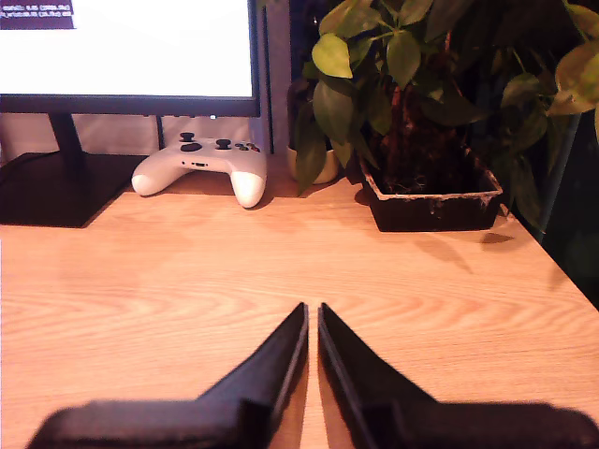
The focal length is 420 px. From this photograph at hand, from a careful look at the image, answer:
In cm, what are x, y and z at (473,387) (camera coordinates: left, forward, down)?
(-10.5, 26.8, 10.2)

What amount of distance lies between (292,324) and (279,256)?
0.912ft

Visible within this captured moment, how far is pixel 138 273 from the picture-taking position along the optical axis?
37.0 cm

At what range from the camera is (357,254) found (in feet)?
1.280

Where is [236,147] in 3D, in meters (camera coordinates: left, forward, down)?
(0.082, 0.507, -0.092)

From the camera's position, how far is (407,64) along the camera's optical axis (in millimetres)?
343

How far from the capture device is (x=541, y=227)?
483mm

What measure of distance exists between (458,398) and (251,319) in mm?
151

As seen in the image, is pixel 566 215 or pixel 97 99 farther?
pixel 566 215

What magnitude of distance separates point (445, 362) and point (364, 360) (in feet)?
0.710

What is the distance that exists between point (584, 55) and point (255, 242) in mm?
309

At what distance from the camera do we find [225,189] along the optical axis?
0.507 metres

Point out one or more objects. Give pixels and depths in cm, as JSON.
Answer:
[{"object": "potted plant", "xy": [430, 200], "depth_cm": 39.8}]

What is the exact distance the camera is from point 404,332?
0.308 metres

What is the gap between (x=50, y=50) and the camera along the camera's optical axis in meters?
0.398

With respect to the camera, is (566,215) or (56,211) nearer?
(56,211)

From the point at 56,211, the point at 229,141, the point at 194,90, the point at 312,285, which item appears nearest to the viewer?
the point at 312,285

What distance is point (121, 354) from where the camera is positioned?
0.294 meters
